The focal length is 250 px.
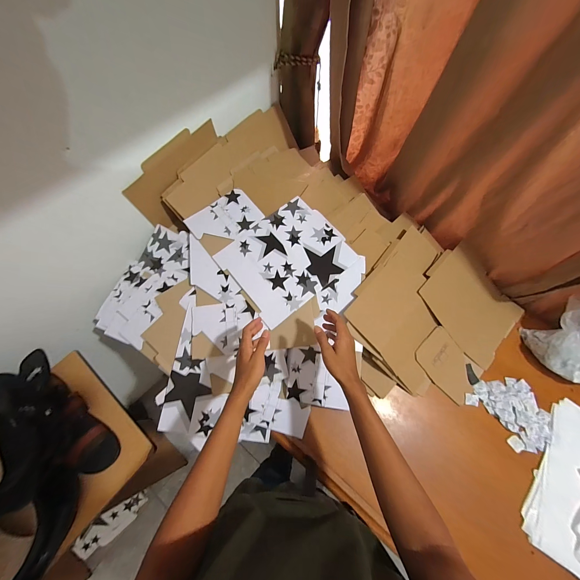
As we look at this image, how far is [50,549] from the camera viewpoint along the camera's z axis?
55.6 centimetres

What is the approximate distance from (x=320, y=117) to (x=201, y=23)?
0.56 metres

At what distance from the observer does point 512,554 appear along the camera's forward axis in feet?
1.87

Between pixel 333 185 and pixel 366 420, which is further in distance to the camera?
pixel 333 185

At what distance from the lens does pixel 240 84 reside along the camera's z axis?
73.8cm

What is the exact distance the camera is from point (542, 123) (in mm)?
464

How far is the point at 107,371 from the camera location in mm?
945

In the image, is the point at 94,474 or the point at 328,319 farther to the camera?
the point at 94,474

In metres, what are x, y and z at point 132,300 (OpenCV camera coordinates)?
(-0.454, 0.031, 0.719)

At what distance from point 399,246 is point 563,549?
2.618 ft

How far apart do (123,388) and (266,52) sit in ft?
4.42

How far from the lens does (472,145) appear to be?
58.9 centimetres

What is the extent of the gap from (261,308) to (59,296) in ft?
1.93

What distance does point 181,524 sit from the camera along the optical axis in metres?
0.34

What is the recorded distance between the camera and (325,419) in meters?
0.68

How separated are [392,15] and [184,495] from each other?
95.2 centimetres

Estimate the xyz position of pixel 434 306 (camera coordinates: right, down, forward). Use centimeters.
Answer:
(42.0, 4.8, 72.8)

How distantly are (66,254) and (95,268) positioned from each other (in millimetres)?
91

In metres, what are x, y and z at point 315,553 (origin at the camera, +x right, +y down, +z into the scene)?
(0.029, 0.308, 0.291)

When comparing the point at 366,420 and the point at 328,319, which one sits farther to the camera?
the point at 328,319

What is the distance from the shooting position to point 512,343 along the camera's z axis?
0.80 meters
